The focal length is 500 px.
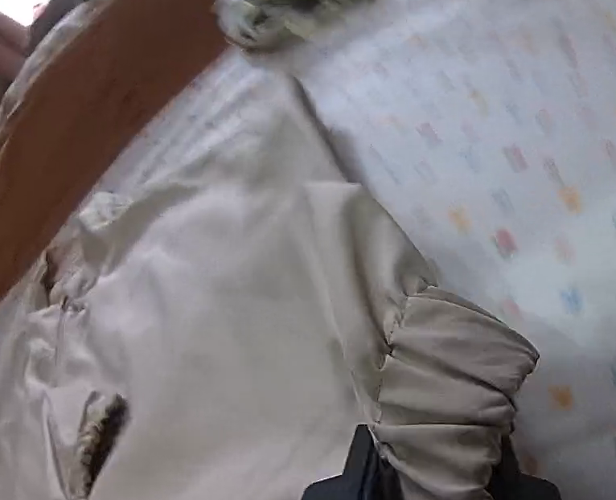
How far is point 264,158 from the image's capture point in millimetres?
319

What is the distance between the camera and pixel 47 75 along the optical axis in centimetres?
64.4

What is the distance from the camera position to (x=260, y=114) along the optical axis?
372 millimetres

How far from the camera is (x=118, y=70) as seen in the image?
2.071 ft

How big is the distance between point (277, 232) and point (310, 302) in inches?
2.45

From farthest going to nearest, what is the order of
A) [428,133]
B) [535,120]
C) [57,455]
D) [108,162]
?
[108,162]
[57,455]
[428,133]
[535,120]

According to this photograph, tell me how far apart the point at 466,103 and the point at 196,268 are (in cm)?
18.7

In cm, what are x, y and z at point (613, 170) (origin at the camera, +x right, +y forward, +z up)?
(11.3, 16.1, 3.4)

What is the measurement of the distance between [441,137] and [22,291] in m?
0.67

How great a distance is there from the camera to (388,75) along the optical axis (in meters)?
0.29

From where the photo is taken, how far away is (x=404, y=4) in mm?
327

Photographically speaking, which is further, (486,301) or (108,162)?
(108,162)

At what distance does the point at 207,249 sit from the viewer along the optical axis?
0.32m

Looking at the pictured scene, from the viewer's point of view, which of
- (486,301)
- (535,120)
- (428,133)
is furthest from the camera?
(428,133)

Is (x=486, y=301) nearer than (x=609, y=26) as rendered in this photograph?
Yes

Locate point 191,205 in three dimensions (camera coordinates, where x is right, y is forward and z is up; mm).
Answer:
(-89, 371, 35)

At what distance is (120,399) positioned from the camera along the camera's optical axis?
11.63 inches

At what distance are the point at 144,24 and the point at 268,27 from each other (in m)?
0.31

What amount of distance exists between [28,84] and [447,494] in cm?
82.2

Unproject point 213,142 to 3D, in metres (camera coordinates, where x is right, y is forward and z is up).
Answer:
(-0.081, 0.405, 0.089)

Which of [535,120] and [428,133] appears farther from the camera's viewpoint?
[428,133]

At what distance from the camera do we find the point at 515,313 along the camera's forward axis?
0.16m

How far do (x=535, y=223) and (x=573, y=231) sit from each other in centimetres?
1.6
